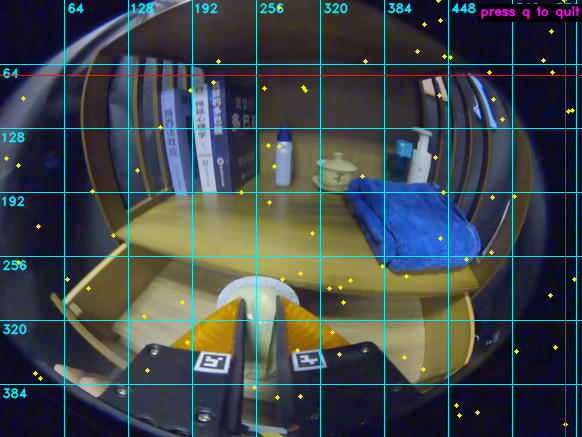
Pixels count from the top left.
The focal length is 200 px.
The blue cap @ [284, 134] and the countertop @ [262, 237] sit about 0.237 m from each other.
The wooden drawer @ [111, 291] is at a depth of 0.186 m.
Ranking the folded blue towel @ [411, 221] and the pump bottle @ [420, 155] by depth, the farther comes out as the pump bottle.
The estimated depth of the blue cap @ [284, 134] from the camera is 0.350 m.
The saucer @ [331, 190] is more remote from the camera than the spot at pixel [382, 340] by 0.161 m.
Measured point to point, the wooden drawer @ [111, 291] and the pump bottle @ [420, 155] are 0.610 m apart.
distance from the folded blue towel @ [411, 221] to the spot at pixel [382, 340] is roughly 0.193 m
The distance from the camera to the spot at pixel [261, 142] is 0.450 m.
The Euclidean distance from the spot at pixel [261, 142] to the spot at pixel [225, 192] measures 0.189 m.
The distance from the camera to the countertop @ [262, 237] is 0.241 m.
